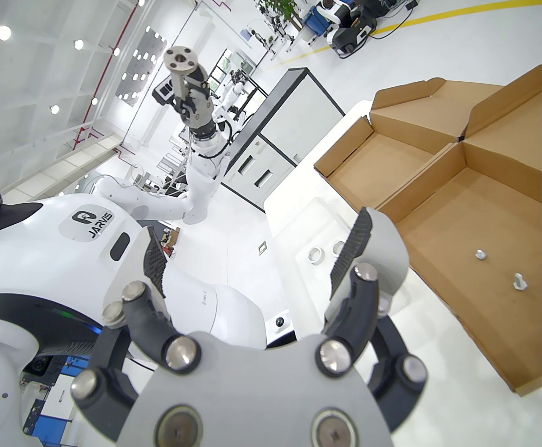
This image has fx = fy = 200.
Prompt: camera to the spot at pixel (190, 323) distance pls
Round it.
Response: 43 cm

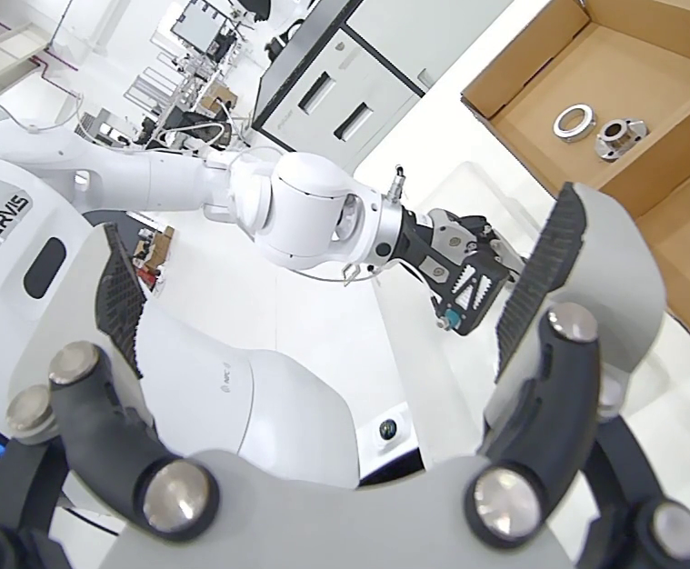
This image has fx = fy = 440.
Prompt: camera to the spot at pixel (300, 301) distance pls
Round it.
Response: 243 cm

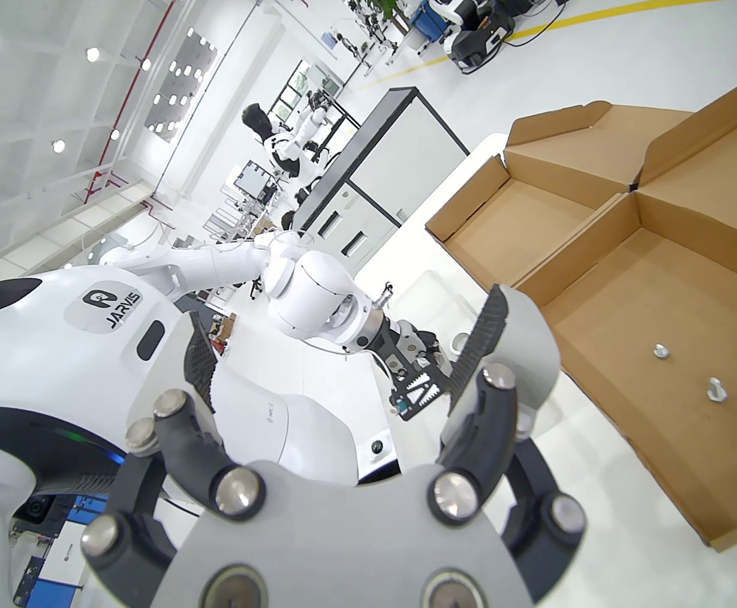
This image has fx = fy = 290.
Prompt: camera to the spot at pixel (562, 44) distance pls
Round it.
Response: 204 cm

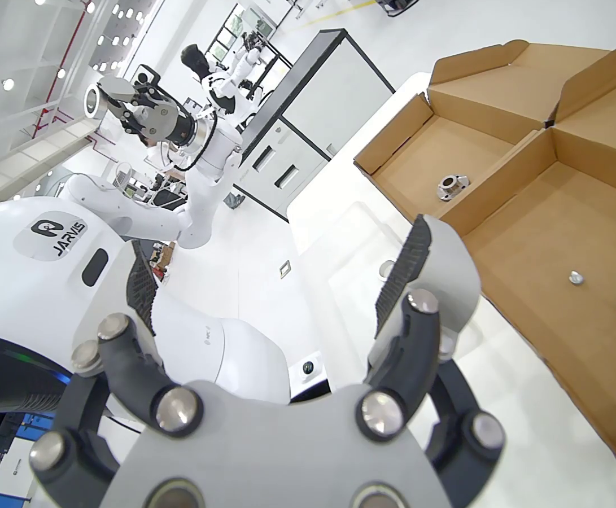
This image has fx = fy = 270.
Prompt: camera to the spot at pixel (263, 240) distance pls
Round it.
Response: 273 cm

